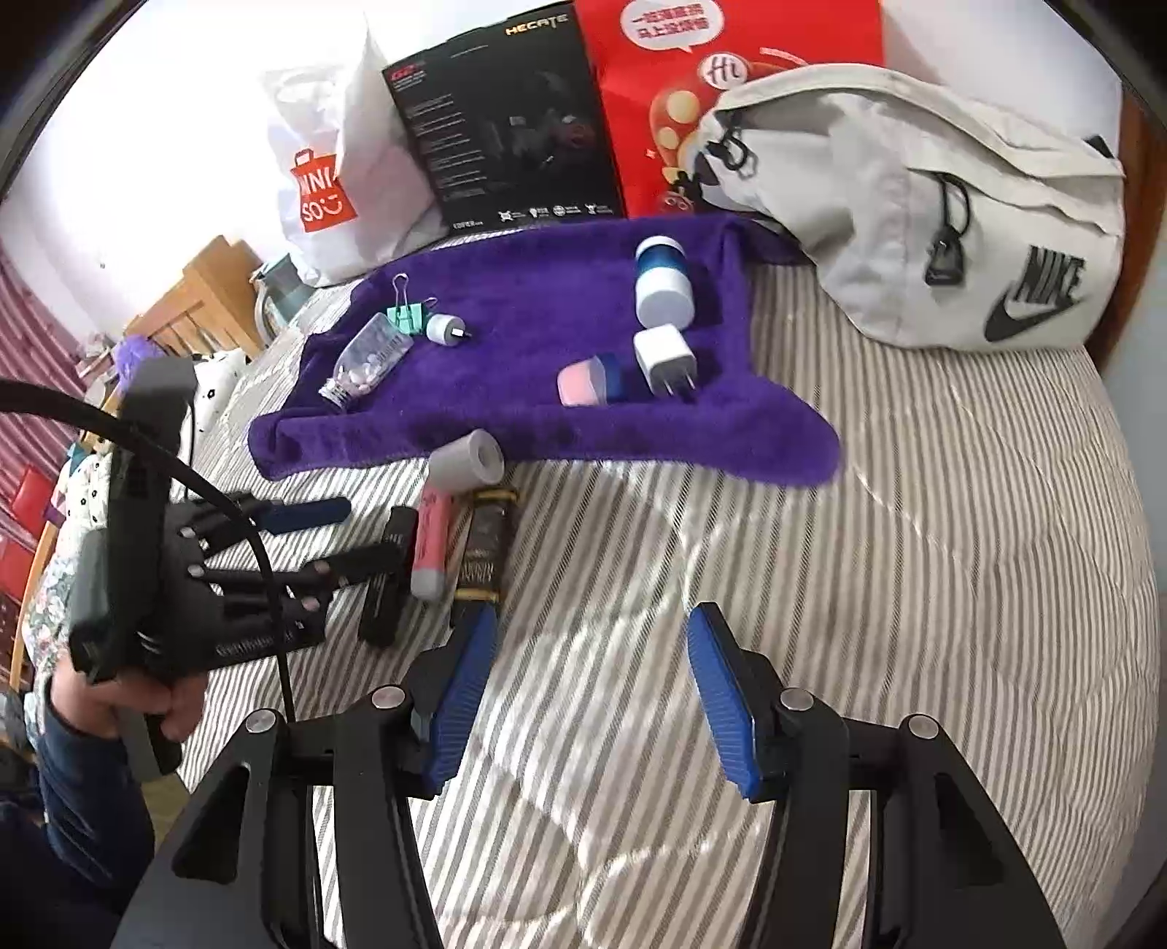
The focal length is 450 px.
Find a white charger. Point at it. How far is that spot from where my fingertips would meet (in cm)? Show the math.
Where the fingertips would meet: pixel (596, 620), depth ≈ 12.9 cm
White charger: pixel (666, 360), depth ≈ 22.6 cm
Forward = object depth - fingertip depth = 22.6 - 12.9 = 9.7 cm
Right of the fingertips ≈ 3.7 cm
Down from the fingertips ≈ -10.7 cm
Total distance = √(forward² + right² + down²) = √(9.7² + 3.7² + (-10.7)²) = 14.9 cm
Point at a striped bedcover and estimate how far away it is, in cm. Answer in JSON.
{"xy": [970, 578], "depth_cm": 15.8}
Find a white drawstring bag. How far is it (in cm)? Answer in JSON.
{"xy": [358, 206], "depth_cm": 35.2}
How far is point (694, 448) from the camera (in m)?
0.21
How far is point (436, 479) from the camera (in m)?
0.23
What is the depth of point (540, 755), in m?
0.17
